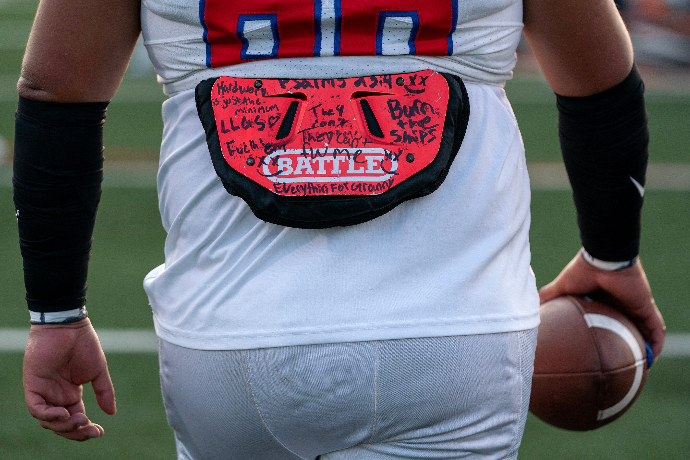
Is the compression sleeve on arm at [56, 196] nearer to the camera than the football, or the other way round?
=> The compression sleeve on arm
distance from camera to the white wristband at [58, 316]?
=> 1.37 m
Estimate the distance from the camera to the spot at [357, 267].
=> 1.19 m
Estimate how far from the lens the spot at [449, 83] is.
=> 1.22 m
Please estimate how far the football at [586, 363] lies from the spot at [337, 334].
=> 0.62 m
